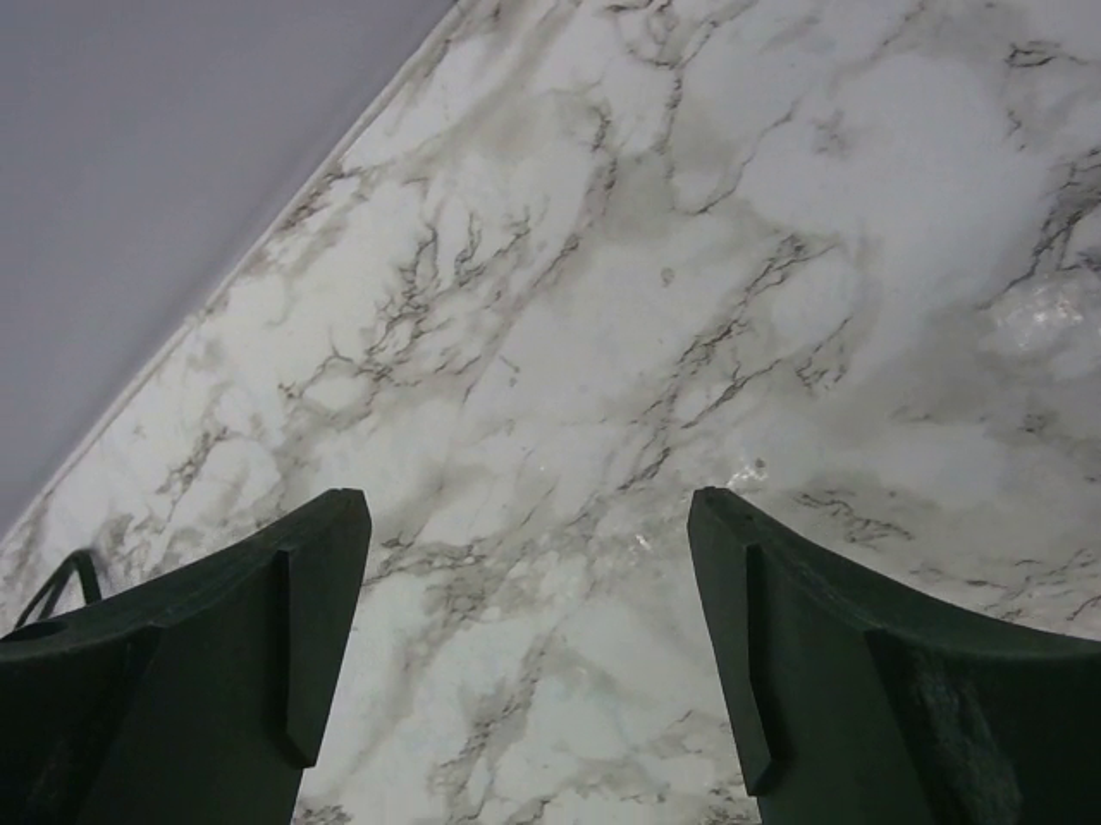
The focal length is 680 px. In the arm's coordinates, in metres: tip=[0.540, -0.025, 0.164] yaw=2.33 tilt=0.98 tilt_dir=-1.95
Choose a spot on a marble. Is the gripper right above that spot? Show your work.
Marble: pixel (640, 253)
Where the gripper would land: (729, 457)
Offset right in the image ≈ -0.036 m
Offset up in the image ≈ 0.086 m
Image right, in the arm's axes = (cos(yaw), sin(yaw)) = (cos(2.33), sin(2.33)) = (-0.688, 0.725)
Image up, in the arm's axes = (-sin(yaw), cos(yaw)) = (-0.725, -0.688)
Move = offset right × image right + offset up × image up = -0.036 × (-0.688, 0.725) + 0.086 × (-0.725, -0.688) = (-0.038, -0.085) m
New position = tip + move = (0.540, -0.025) + (-0.038, -0.085) = (0.502, -0.110) m
Distance to move = √((-0.038)² + (-0.085)²) = 0.093 m
Lined up (within 0.02 m)? 0.093 ≥ 0.02, so no
